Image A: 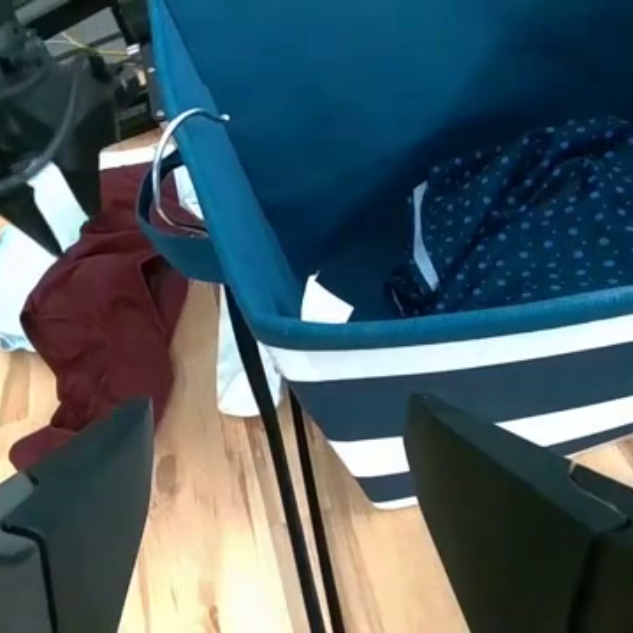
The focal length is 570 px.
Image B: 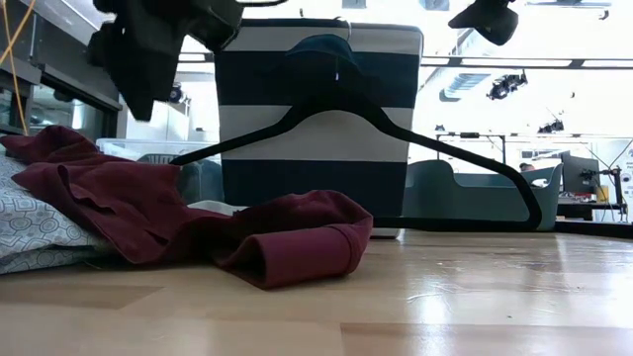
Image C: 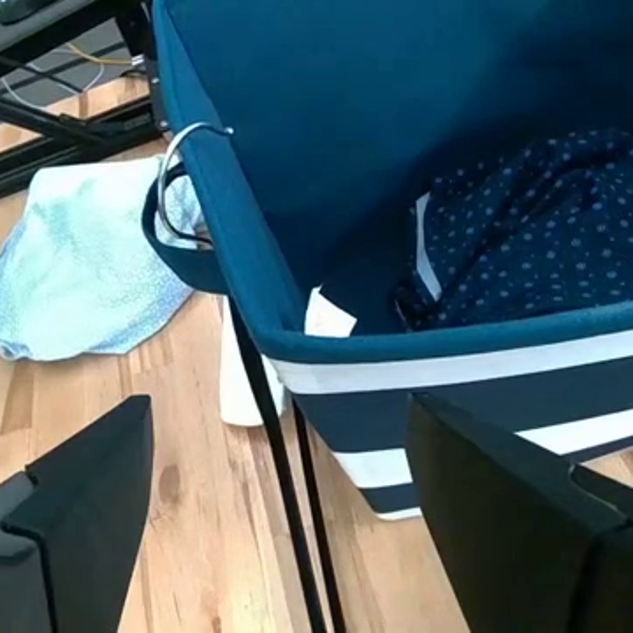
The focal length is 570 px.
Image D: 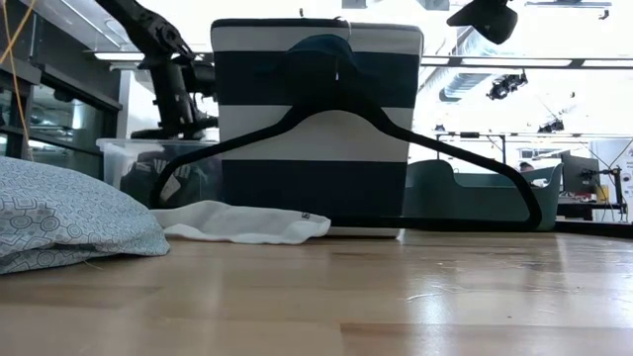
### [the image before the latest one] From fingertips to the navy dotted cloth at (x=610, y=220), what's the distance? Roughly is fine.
About 331 millimeters.

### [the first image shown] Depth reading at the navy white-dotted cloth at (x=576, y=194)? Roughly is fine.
About 359 millimeters.

